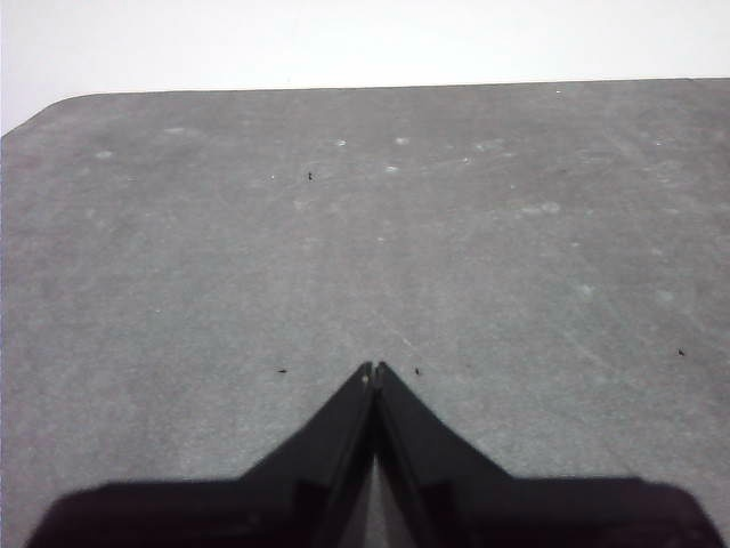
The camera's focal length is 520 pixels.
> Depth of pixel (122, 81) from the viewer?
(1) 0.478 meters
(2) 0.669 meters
2
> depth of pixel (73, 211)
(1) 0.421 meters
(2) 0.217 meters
1
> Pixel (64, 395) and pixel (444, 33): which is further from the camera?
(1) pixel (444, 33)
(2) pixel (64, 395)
1
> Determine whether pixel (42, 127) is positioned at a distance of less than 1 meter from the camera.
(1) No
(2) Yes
2
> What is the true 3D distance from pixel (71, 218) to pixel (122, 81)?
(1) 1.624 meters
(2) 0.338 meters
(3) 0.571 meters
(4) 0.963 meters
2
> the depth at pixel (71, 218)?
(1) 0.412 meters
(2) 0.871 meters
1
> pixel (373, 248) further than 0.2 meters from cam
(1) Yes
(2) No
1
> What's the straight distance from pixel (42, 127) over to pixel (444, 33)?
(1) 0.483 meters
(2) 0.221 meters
1
